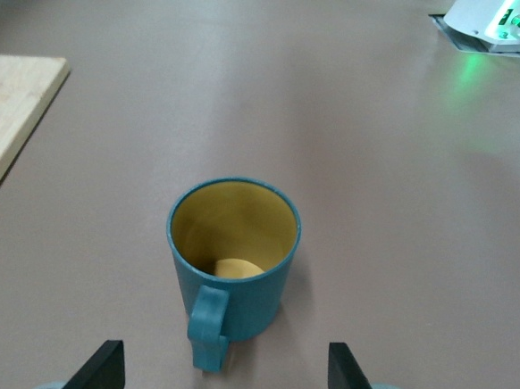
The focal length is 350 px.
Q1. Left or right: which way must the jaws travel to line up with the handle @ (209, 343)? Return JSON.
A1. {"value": "left"}

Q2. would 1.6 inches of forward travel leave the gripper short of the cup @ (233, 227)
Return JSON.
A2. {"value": true}

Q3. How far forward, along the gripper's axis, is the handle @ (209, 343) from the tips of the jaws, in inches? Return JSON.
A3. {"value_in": 0.9}

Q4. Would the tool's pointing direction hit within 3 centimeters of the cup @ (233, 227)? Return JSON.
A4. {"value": false}

